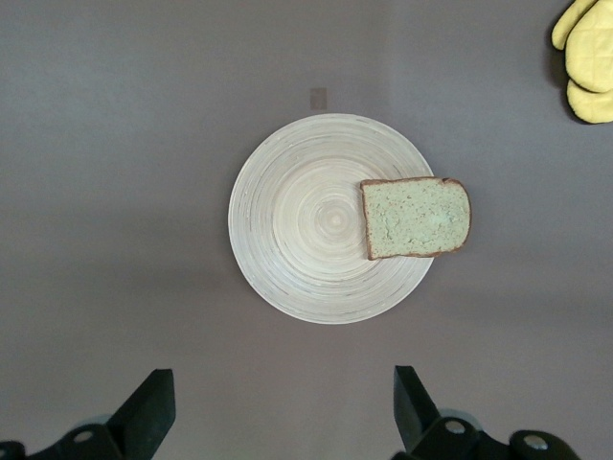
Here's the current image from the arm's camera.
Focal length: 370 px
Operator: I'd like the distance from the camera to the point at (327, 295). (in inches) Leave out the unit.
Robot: 22.0
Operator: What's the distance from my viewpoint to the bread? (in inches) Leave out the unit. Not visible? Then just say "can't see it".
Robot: 20.0
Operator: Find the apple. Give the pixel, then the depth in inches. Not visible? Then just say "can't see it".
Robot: can't see it
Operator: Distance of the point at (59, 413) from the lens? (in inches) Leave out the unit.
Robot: 24.5
